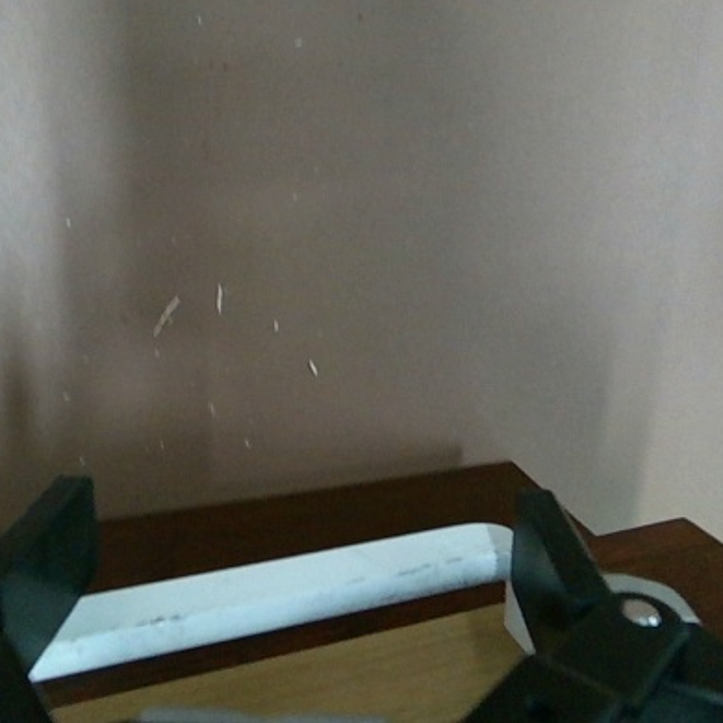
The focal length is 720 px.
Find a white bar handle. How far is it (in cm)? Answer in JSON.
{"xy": [284, 584], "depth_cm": 21.6}
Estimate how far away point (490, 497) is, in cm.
30.8
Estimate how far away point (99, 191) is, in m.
0.256
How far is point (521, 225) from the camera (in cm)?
31.0
